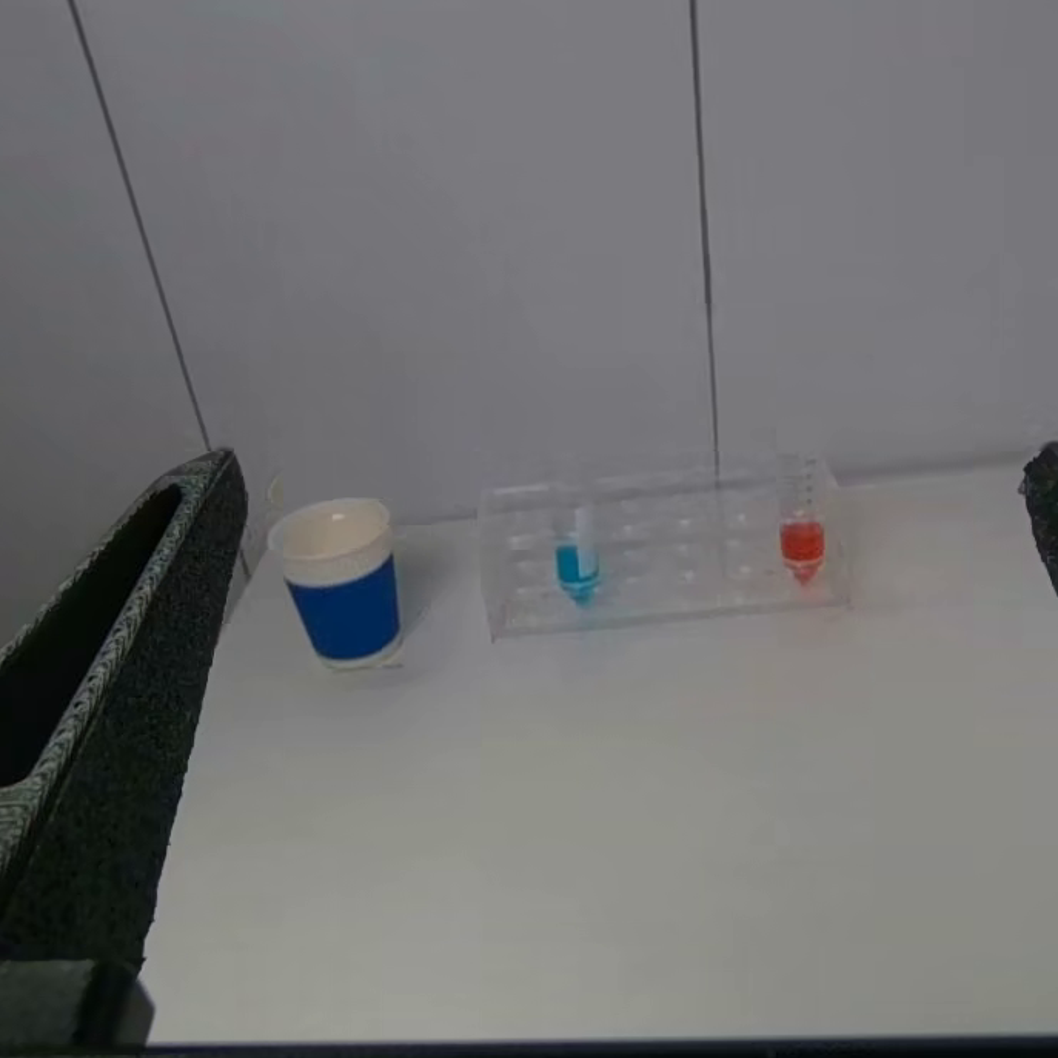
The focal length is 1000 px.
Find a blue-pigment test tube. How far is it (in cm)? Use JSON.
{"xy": [576, 564], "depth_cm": 65.2}
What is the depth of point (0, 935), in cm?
6.5
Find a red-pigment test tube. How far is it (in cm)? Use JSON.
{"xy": [801, 527], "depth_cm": 63.6}
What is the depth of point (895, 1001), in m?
0.405
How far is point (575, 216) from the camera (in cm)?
70.1
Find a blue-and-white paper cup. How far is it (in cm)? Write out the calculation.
Pixel: (339, 584)
Opposite edges: (326, 501), (353, 667)
Apparent size = sqrt((353 - 326)^2 + (667 - 501)^2) = 168 px
Physical size: about 10.9 cm
Distance = focal length * physical size / apparent size = 1000 * 10.9 / 168 = 64.9 cm
